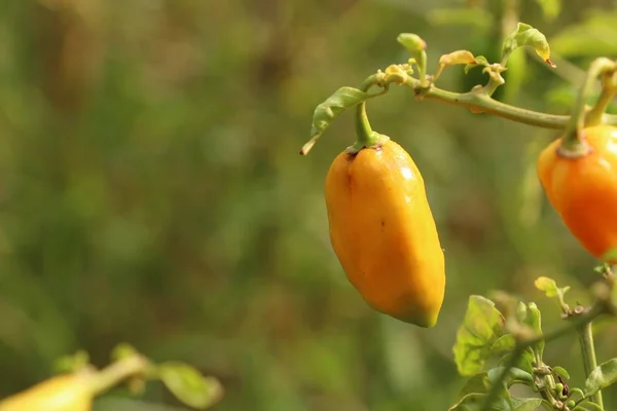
Estimate the camera's range to the wilted leaf at [477, 335]. A rough figure will do. Reply in plain English. -> From the viewpoint of this photo, the wilted leaf at [477, 335] is 357 mm away.
Estimate the camera's range to the curled dry leaf at [455, 61]. A rough figure will do. Reply in plain English. -> From the viewpoint of this photo, the curled dry leaf at [455, 61] is 356 mm away.
Estimate the camera's range to the pepper stem at [364, 127]. A rough figure will do. Reply in plain English. -> From the viewpoint of this photo, the pepper stem at [364, 127] is 365 mm away.
Estimate the camera's range to the green stalk at [579, 111]. A rough figure will do. Reply in plain English. -> From the viewpoint of this photo, the green stalk at [579, 111] is 334 mm away.
Estimate the camera's range to the ripening pepper at [387, 232]. A rough figure will do. Reply in plain English. -> From the viewpoint of this photo, the ripening pepper at [387, 232] is 347 mm away.
how wide would u say the ripening pepper at [387, 232] is
A rough figure will do. Reply in plain English. -> The span of the ripening pepper at [387, 232] from edge to edge is 28 mm.
